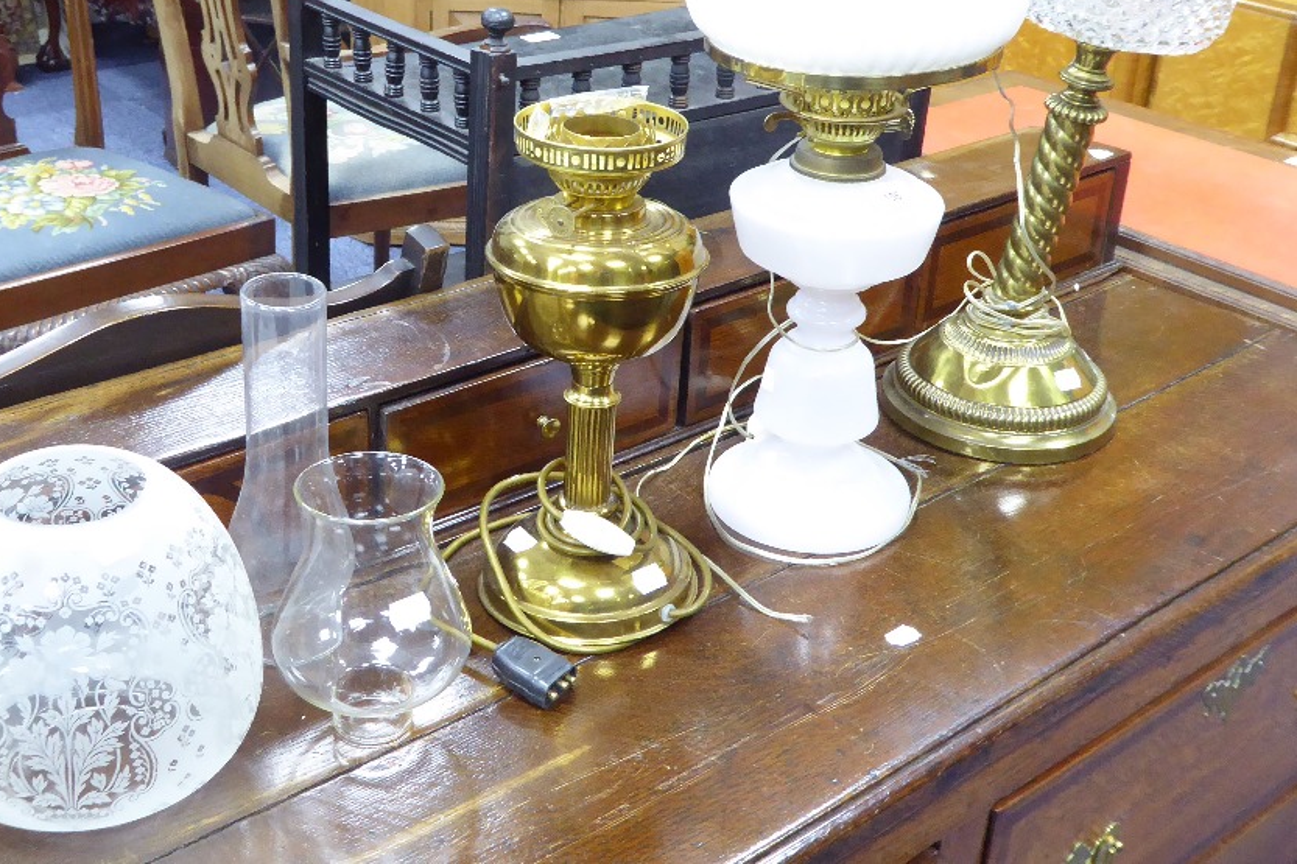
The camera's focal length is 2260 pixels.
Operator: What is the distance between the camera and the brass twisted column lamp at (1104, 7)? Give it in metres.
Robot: It's 1.555 m away.
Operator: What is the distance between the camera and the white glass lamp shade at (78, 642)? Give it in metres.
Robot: It's 1.206 m away.
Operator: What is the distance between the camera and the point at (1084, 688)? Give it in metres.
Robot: It's 1.404 m away.
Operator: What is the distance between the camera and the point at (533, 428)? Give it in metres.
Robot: It's 1.573 m away.
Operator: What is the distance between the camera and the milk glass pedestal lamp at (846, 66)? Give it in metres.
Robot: It's 1.378 m away.
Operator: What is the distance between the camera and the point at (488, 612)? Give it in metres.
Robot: It's 1.437 m away.
